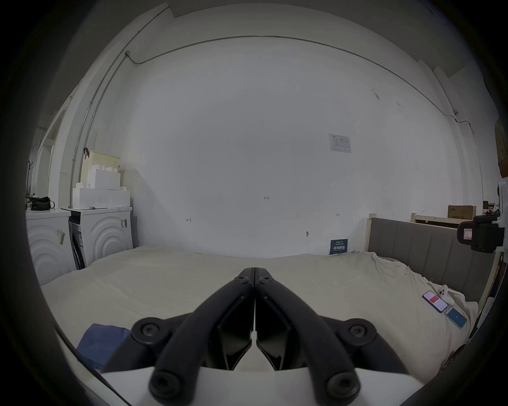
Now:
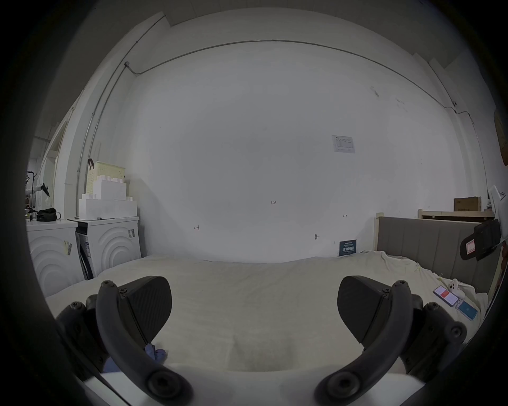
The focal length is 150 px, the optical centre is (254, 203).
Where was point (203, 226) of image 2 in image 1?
[195, 219]
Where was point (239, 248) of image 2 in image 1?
[230, 242]
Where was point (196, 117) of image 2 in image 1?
[194, 109]
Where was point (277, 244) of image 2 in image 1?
[269, 239]
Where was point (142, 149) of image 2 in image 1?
[138, 139]
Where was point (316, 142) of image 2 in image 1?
[313, 140]
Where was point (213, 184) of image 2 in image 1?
[207, 177]
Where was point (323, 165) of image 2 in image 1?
[318, 163]
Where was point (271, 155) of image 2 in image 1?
[267, 151]
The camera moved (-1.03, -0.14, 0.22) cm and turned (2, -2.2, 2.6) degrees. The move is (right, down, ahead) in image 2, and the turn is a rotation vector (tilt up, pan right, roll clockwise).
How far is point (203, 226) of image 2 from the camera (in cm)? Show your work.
Same point in image 1: (195, 219)
Lens distortion: small
Without the rotation = (195, 219) rotated by (-2, 2.2, -2.6) degrees = (202, 227)
Parallax in x = 202 − 203 = -1 px, too small to triangulate
Estimated depth ≈ 119.5 cm
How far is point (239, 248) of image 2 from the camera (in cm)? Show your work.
Same point in image 1: (230, 242)
Lens distortion: small
Without the rotation = (230, 242) rotated by (-2, 2.2, -2.6) degrees = (238, 248)
Parallax in x = 238 − 239 = -1 px, too small to triangulate
Estimated depth ≈ 116.4 cm
